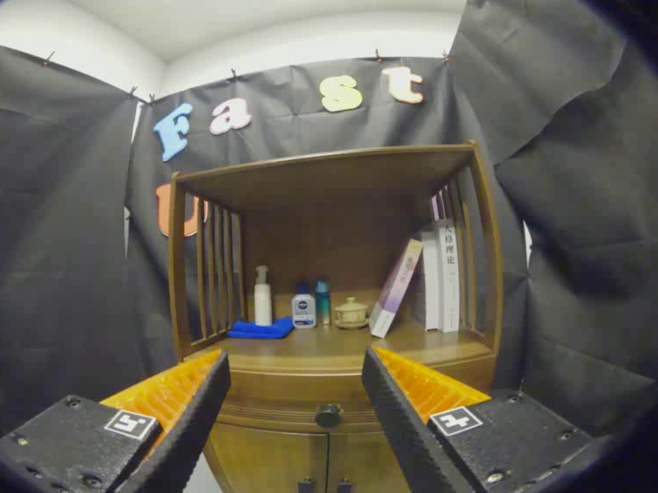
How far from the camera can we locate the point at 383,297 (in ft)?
2.09

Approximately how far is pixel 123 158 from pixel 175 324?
1272 mm

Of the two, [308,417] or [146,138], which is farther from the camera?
[146,138]

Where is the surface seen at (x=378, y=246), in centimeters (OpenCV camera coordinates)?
(13.6, 0.2, 76.0)

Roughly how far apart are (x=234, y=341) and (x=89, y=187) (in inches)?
43.10

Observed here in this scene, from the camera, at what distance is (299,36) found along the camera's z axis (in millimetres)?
1571

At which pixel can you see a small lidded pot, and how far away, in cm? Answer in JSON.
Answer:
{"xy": [352, 314], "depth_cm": 66.8}

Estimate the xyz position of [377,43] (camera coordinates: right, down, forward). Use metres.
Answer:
(0.401, -1.595, 1.411)

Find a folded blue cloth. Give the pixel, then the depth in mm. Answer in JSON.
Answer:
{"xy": [255, 331], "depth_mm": 620}

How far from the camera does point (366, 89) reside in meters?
1.22

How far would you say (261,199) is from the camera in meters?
0.65

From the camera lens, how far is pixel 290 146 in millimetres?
1211

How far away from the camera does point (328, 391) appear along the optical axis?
0.38m

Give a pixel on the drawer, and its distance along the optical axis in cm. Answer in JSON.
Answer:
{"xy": [297, 398], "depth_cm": 38.2}

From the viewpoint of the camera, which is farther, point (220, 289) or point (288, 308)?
point (288, 308)

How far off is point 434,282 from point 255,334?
0.42m

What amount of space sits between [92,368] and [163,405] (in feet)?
4.30

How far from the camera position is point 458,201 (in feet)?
1.71

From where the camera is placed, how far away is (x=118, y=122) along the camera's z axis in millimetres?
1062

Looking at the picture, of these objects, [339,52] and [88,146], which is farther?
[339,52]
